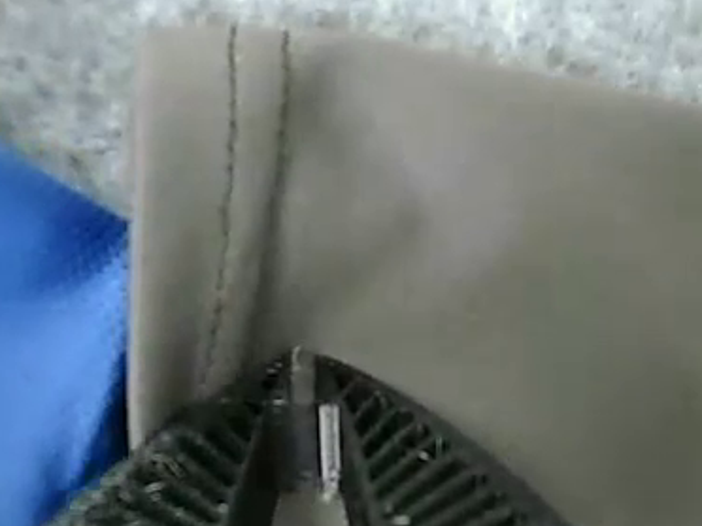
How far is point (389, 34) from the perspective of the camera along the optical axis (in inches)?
4.50

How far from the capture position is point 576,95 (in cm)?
11.6

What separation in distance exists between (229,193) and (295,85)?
0.017m

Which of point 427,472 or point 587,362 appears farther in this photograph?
point 587,362

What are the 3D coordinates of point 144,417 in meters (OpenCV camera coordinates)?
(-0.028, 0.021, 0.117)

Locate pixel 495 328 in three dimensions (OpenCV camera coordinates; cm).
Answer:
(2.0, 0.9, 12.0)

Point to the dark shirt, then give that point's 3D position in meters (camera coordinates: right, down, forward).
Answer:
[616, 287], at (0.037, 0.003, 0.119)

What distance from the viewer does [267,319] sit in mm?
119

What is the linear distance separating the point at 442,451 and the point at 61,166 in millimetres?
63

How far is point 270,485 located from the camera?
0.379 feet

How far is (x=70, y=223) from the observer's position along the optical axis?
0.359ft

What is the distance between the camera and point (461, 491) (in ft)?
0.319

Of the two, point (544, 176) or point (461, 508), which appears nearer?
point (461, 508)

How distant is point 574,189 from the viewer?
0.117m

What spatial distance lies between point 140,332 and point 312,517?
36 millimetres

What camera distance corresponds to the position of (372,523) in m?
0.094

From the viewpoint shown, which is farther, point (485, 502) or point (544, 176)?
point (544, 176)
